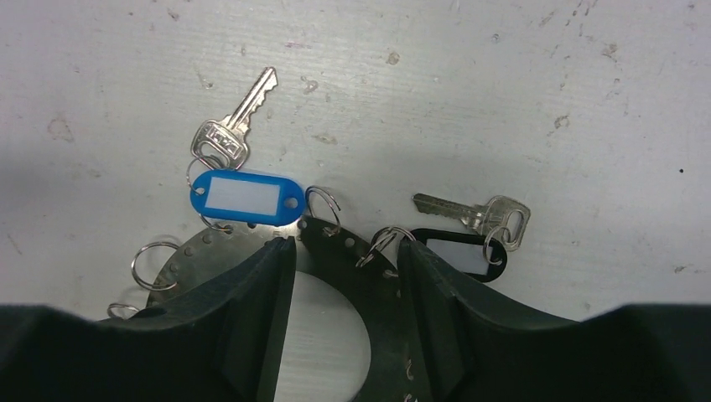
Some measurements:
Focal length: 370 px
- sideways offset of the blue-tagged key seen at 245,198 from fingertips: 4.5 cm left
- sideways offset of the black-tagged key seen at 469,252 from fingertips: 5.7 cm right
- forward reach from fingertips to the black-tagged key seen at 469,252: 0.7 cm
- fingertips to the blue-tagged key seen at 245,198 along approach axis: 2.2 cm
